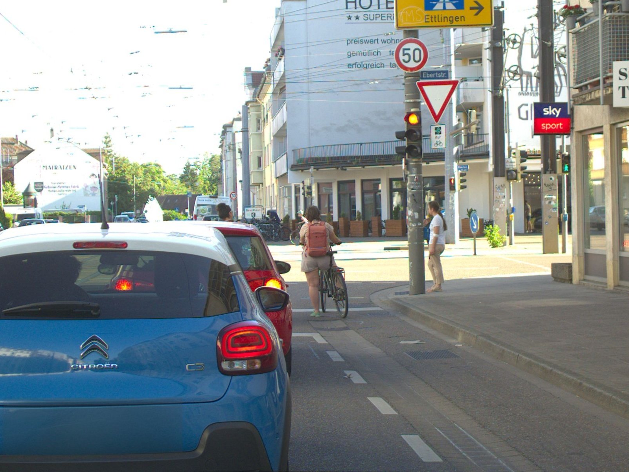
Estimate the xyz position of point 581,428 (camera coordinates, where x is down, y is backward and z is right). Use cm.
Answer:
(135, -957, 189)

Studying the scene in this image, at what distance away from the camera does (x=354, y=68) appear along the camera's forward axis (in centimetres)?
7393

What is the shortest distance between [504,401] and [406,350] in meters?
4.49

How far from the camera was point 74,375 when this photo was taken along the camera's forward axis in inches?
218

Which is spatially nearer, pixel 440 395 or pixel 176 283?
pixel 176 283

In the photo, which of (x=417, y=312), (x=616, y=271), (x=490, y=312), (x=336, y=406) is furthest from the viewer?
(x=616, y=271)

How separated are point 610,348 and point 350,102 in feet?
201

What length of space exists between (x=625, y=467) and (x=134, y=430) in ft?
12.2

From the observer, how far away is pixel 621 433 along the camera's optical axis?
30.6 ft

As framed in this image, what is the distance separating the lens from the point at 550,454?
8.59m

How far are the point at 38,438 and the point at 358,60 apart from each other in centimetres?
6939

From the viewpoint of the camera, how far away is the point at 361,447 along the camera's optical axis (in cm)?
895

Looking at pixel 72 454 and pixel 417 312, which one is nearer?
pixel 72 454

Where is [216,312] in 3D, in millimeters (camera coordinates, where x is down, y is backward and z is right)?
(319, -5680, -412)

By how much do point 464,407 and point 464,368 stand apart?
2554mm

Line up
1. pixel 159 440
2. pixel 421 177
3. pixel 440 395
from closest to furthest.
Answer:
pixel 159 440 → pixel 440 395 → pixel 421 177

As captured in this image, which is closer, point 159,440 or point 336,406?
point 159,440

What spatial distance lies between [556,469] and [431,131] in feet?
219

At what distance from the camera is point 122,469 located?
548cm

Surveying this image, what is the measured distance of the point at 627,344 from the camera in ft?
45.2

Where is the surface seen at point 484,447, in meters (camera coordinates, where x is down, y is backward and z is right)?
(1.41, -9.10, 1.14)

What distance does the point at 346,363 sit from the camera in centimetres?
1423

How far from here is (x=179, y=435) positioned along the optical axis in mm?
5569
